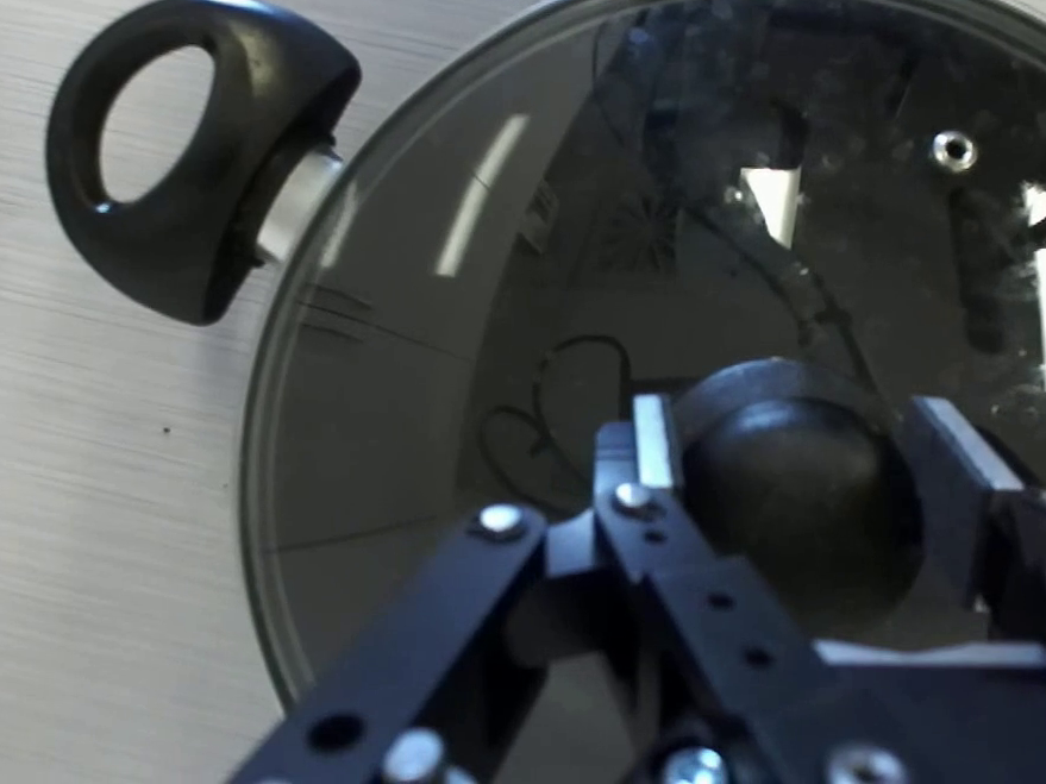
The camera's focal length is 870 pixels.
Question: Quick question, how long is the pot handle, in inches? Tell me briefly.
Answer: About 3.4 in, I think.

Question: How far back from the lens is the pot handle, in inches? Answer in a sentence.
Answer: I'd estimate 9.1 in.

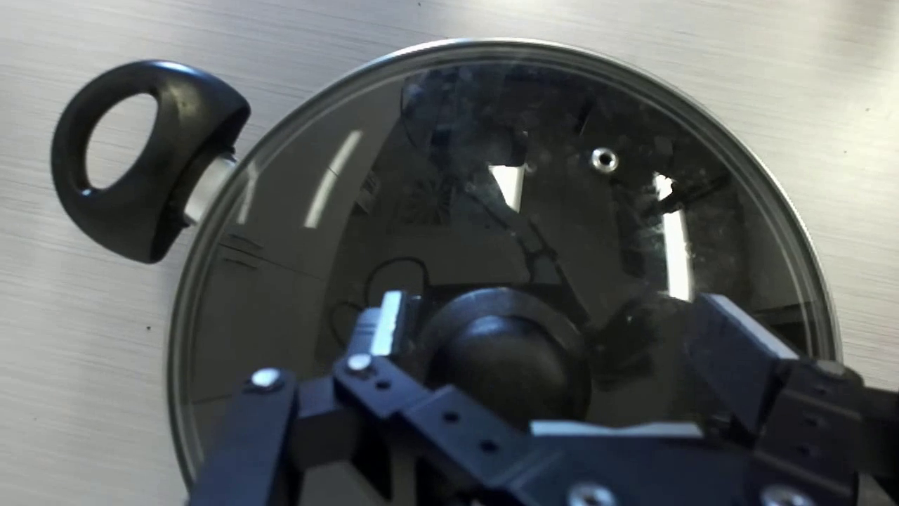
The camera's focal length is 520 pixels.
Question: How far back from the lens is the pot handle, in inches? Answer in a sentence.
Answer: I'd estimate 8.6 in.

